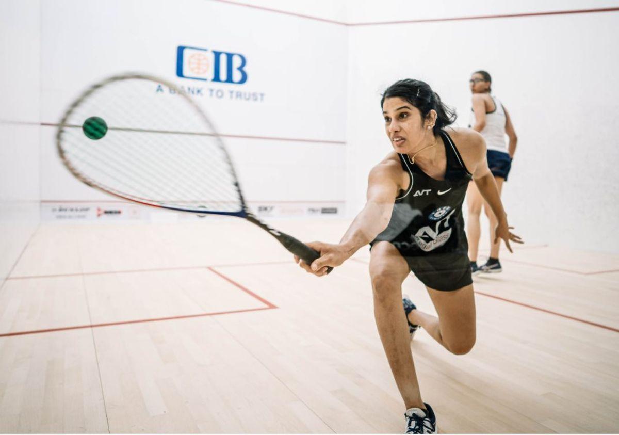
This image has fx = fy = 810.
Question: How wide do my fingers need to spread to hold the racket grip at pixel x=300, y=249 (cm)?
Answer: 3.9 centimetres wide.

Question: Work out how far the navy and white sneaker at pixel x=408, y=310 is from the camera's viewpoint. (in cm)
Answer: 325.6 centimetres from the camera.

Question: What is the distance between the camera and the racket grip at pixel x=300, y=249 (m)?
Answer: 2.266 metres from the camera.

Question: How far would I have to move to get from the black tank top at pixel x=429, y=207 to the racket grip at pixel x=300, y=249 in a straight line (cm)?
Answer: It's about 58.0 centimetres.

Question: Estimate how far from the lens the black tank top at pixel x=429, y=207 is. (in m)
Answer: Approximately 2.651 metres.

